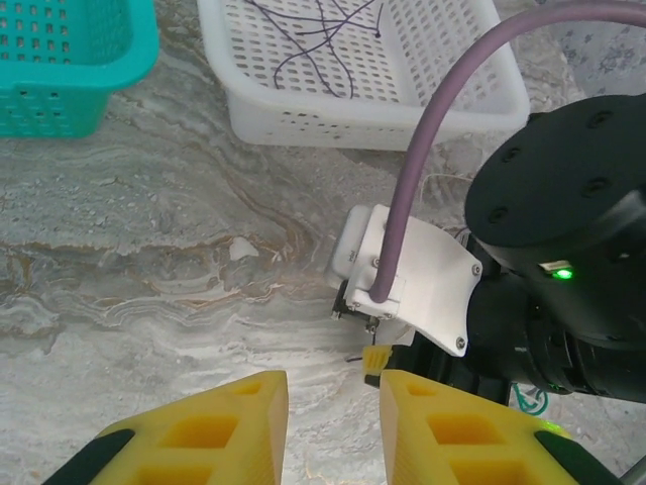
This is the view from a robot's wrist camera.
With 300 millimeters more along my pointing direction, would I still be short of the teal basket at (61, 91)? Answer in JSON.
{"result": false}

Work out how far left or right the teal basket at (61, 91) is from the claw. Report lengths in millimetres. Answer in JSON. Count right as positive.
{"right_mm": -127}

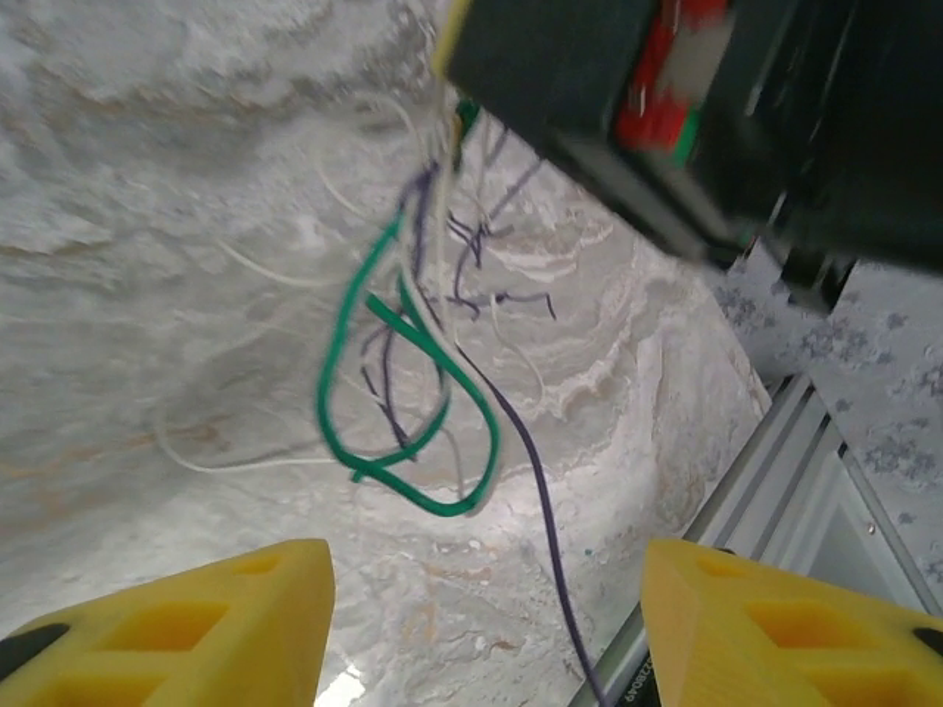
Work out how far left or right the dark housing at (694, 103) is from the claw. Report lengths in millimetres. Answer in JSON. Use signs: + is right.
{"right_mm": 23}

